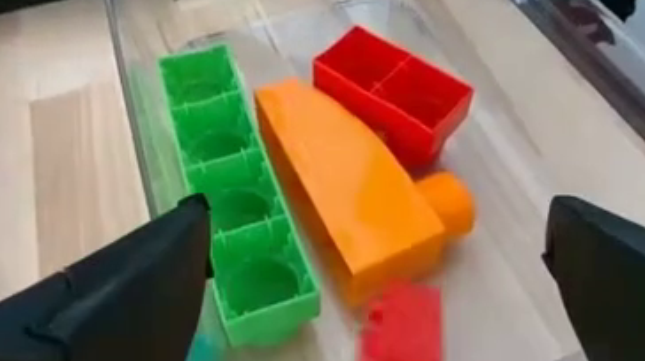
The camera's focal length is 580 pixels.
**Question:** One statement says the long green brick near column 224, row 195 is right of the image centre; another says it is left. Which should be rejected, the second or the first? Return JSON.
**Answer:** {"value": "the first"}

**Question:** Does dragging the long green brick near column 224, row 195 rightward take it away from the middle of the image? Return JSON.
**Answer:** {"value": "no"}

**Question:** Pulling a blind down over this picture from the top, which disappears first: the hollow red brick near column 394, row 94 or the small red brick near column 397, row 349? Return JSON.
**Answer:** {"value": "the hollow red brick"}

